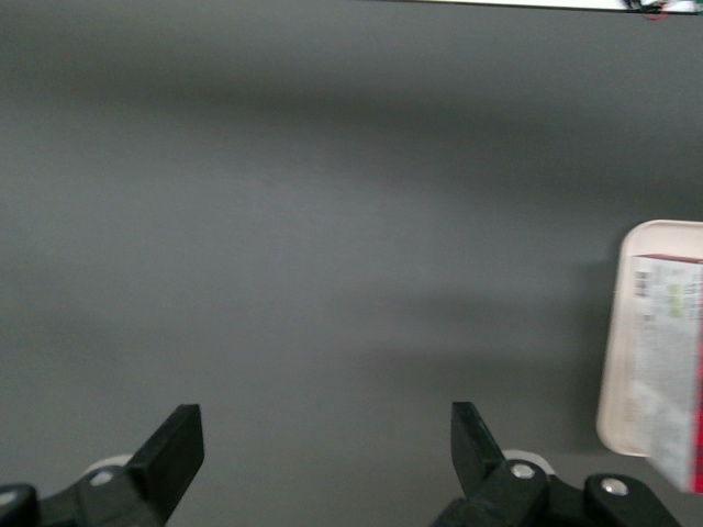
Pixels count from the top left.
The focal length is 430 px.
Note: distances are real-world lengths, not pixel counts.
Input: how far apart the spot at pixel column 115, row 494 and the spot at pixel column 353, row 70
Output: 18.3 inches.
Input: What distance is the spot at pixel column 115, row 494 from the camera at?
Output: 3.8 inches.
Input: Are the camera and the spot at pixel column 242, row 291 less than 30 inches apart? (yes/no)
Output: Yes.
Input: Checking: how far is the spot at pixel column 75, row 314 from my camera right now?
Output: 20.5 inches.
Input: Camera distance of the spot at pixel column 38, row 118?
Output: 19.7 inches.
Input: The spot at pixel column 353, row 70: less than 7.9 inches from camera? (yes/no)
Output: No.
